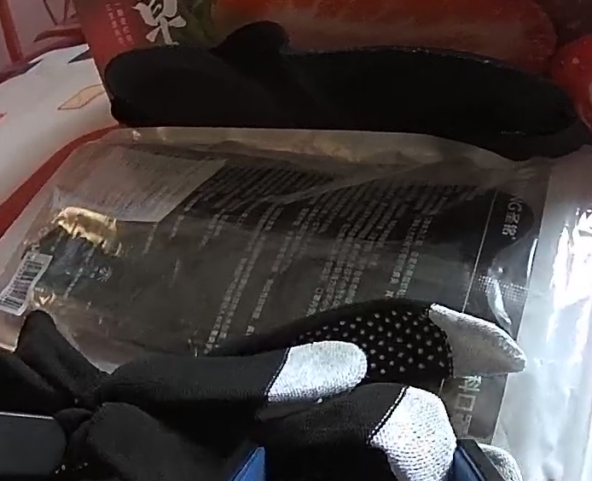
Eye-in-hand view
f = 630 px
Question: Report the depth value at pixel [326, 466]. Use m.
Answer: About 0.13 m.

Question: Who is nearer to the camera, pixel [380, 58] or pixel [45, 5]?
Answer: Pixel [380, 58].

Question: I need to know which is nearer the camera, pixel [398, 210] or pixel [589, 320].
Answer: Pixel [589, 320].

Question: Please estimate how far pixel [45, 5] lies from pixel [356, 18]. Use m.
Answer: About 0.75 m.

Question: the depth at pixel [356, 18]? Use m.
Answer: About 0.26 m.

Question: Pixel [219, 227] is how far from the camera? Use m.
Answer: About 0.25 m.

